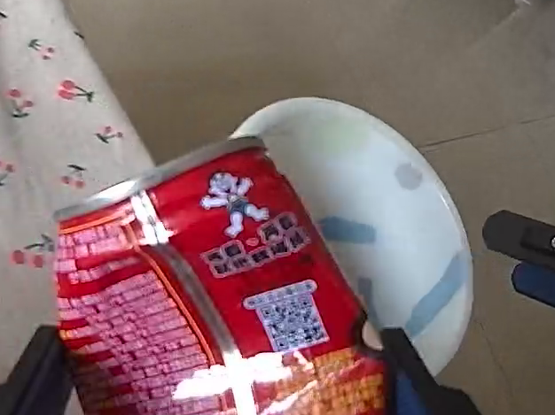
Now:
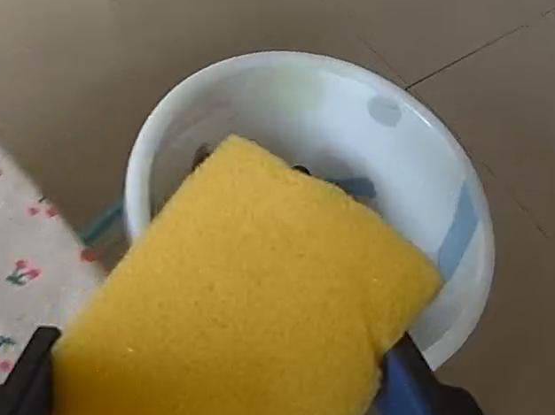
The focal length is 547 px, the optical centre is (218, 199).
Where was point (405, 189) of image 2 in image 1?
[404, 245]
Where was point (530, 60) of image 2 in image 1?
[502, 160]
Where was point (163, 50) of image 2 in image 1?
[188, 56]
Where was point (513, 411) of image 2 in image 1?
out of view
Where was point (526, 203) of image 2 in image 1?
hidden
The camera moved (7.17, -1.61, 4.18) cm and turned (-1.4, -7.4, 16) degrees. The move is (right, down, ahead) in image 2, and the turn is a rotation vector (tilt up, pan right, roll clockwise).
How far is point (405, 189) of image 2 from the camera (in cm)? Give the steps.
In image 1: (404, 245)
Lens distortion: too large to triangulate
Depth by eye ≈ 32.6 cm
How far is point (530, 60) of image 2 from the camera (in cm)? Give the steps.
In image 1: (502, 160)
Lens distortion: too large to triangulate
Depth by eye ≈ 93.9 cm
